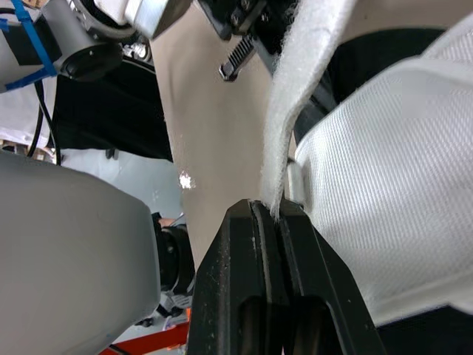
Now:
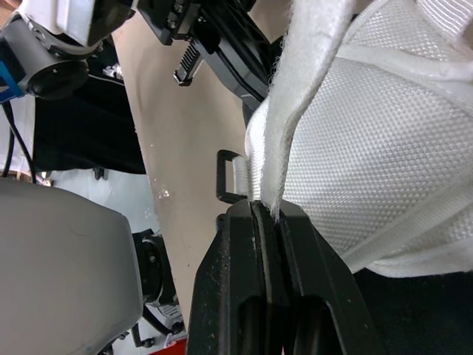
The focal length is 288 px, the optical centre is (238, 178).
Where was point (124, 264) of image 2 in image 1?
[145, 253]
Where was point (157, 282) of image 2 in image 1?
[173, 272]
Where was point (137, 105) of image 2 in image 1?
[168, 94]
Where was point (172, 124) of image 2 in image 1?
[206, 119]
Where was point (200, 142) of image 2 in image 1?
[235, 141]
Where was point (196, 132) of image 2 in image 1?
[231, 130]
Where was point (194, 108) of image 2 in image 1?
[232, 105]
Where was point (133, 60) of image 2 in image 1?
[167, 47]
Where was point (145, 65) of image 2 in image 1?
[180, 54]
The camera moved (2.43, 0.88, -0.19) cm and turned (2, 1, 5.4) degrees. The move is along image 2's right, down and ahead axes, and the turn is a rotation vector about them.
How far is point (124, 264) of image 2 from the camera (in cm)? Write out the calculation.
Same point in image 1: (145, 253)
Lens distortion: small
Without the rotation = (145, 253) rotated by (-2, -1, -5.4) degrees = (147, 273)
Disparity in x = 147 - 124 = 23 px
Pixels from centre = 147 - 238 = -91 px
Depth = (focal length * move right - pixels from centre * move ahead) / disparity = (288 * 2.43 - (-91) * (-0.19)) / 23 = (699.84 - 17.29) / 23 = 682.55 / 23 = 29.7 cm
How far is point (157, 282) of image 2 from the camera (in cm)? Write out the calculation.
Same point in image 1: (173, 272)
Lens distortion: small
Without the rotation = (173, 272) rotated by (-2, -1, -5.4) degrees = (177, 290)
Disparity in x = 177 - 157 = 20 px
Pixels from centre = 177 - 238 = -61 px
Depth = (focal length * move right - pixels from centre * move ahead) / disparity = (288 * 2.43 - (-61) * (-0.19)) / 20 = (699.84 - 11.59) / 20 = 688.25 / 20 = 34.4 cm
